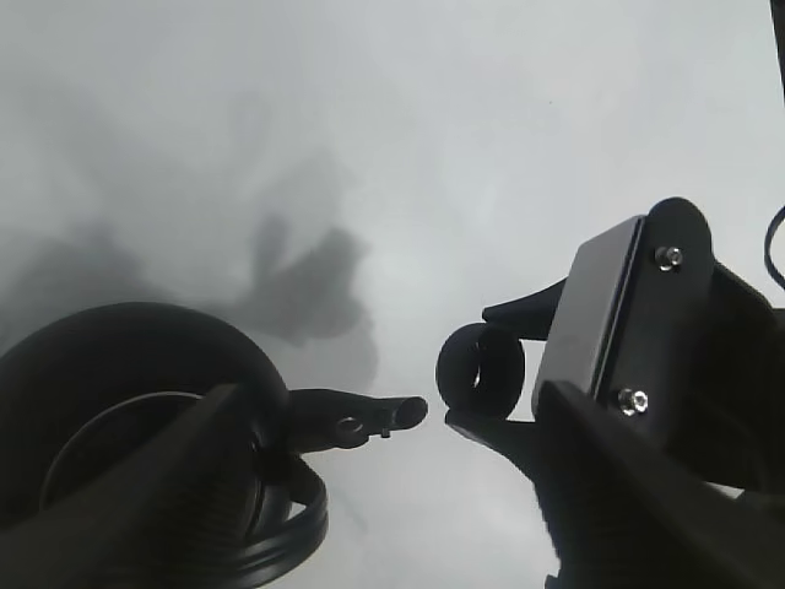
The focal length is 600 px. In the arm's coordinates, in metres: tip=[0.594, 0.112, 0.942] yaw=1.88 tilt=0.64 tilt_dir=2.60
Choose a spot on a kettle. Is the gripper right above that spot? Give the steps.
Kettle: pixel (112, 393)
Going straight down, the gripper lands at: (211, 358)
Error right in the image ≈ -0.036 m
Error up in the image ≈ -0.010 m
Image right, in the arm's axes = (cos(yaw), sin(yaw)) = (cos(1.88), sin(1.88)) = (-0.304, 0.953)
Image up, in the arm's axes = (-sin(yaw), cos(yaw)) = (-0.953, -0.304)
Move = error right × image right + error up × image up = -0.036 × (-0.304, 0.953) + (-0.010) × (-0.953, -0.304) = (0.020, -0.031) m
Target = tip + move = (0.594, 0.112) + (0.020, -0.031) = (0.614, 0.081) m
Length of the move = √(0.020² + (-0.031)²) = 0.037 m
Lined up (within 0.02 m)? 0.037 ≥ 0.02, so no
